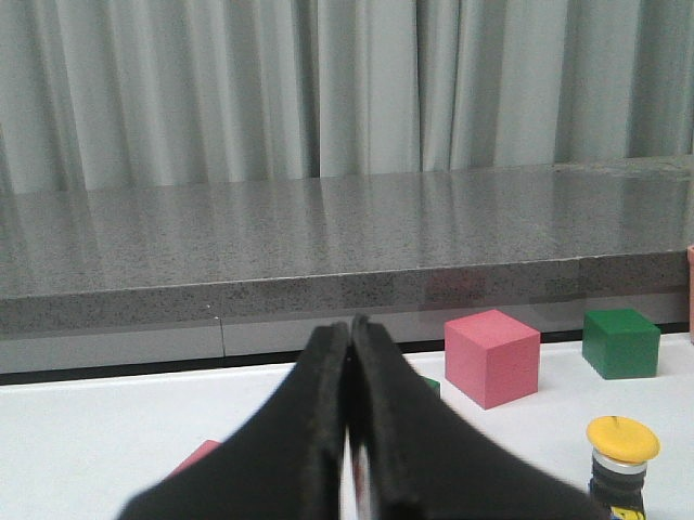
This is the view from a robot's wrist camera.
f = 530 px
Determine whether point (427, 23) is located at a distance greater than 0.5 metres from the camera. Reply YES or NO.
YES
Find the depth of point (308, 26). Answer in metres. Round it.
Looks like 1.11 metres.
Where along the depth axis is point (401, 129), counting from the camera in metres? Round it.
Depth: 1.15 metres.
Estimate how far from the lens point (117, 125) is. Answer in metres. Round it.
1.13 metres, roughly.
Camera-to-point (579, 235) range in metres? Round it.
I'd say 0.63 metres.
